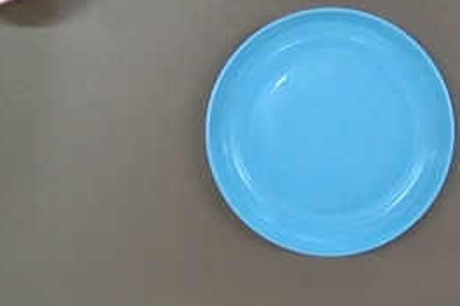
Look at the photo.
Should the camera swing right or left to carry the blue plate at column 328, row 113 away from the centre of the view? Format: JSON
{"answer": "left"}
Which border of the image, left or right, is nearer to the blue plate at column 328, row 113? Format: JSON
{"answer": "right"}
